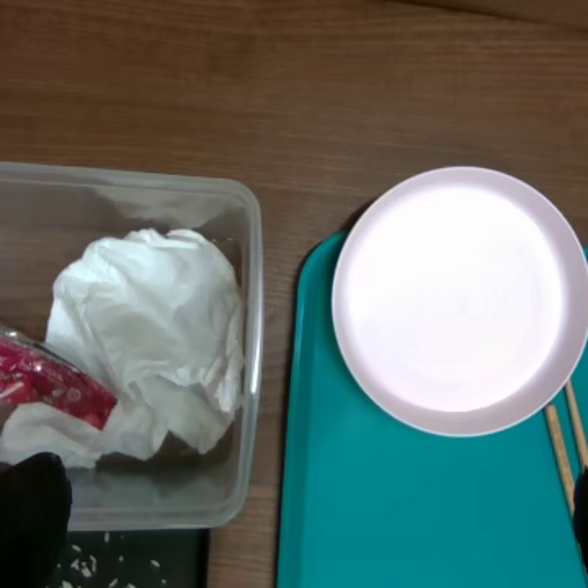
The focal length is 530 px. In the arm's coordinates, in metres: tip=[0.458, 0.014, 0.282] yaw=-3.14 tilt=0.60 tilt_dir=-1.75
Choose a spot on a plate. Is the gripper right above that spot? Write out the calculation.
Plate: at (463, 302)
Spot straight below the gripper: (271, 397)
Offset right in the picture ≈ 0.137 m
Offset up in the picture ≈ 0.070 m
Picture right, in the arm's axes = (cos(yaw), sin(yaw)) = (cos(-3.14), sin(-3.14)) = (-1.000, -0.002)
Picture up, in the arm's axes = (-sin(yaw), cos(yaw)) = (0.002, -1.000)
Move = offset right × picture right + offset up × picture up = 0.137 × (-1.000, -0.002) + 0.070 × (0.002, -1.000) = (-0.137, -0.070) m
Target = tip + move = (0.458, 0.014) + (-0.137, -0.070) = (0.321, -0.056) m
Distance to move = √((-0.137)² + (-0.070)²) = 0.154 m
Lined up (within 0.02 m)? 0.154 ≥ 0.02, so no
